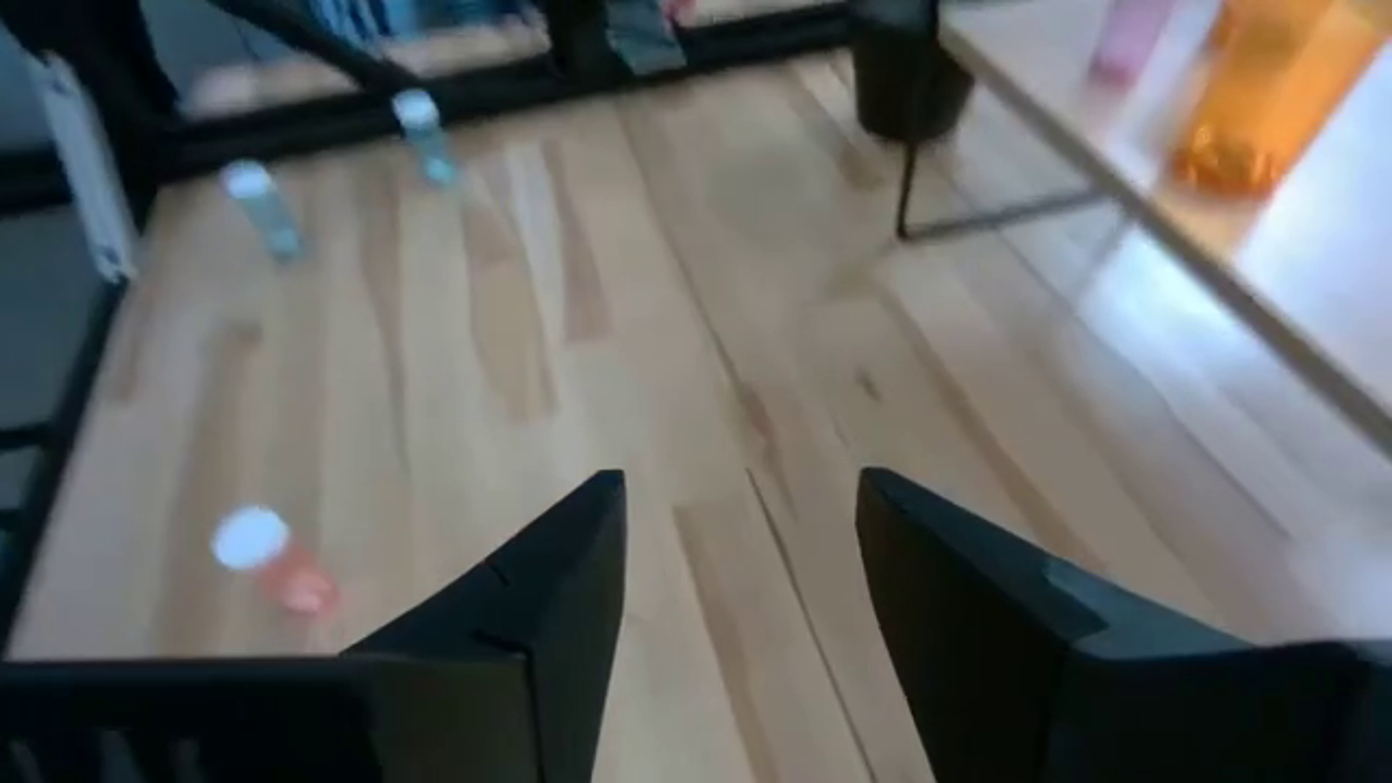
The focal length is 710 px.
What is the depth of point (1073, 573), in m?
0.074
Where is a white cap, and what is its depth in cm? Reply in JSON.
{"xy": [253, 531], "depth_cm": 29.5}
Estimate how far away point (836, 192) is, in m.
0.516
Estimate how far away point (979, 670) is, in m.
0.074
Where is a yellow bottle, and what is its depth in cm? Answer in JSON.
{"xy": [1293, 61], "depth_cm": 23.4}
